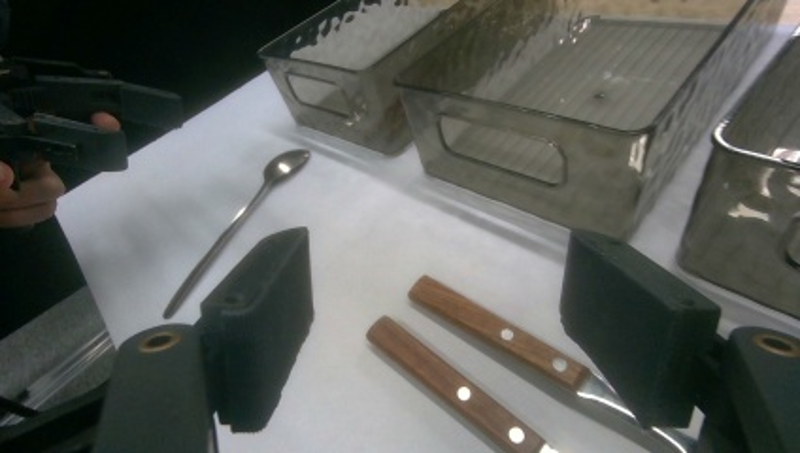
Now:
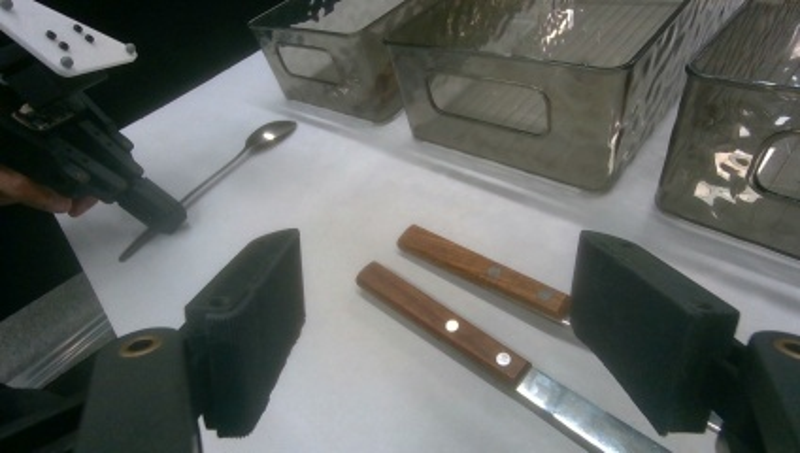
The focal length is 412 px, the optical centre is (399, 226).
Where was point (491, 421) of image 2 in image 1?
out of view
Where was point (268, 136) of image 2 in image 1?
[284, 168]
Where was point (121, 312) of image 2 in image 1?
hidden
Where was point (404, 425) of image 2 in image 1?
out of view
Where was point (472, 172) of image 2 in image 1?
[485, 214]
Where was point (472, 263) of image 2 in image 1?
[484, 323]
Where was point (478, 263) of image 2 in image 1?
[490, 323]
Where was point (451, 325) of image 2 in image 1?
[463, 393]
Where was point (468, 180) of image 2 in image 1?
[481, 223]
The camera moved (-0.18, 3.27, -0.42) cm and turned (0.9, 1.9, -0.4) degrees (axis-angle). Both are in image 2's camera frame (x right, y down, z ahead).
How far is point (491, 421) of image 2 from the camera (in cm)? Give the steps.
In image 1: out of view, so can't triangulate
Depth by eye ≈ 16.5 cm
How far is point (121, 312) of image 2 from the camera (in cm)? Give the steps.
In image 1: hidden, so can't triangulate
Depth by eye ≈ 26.1 cm
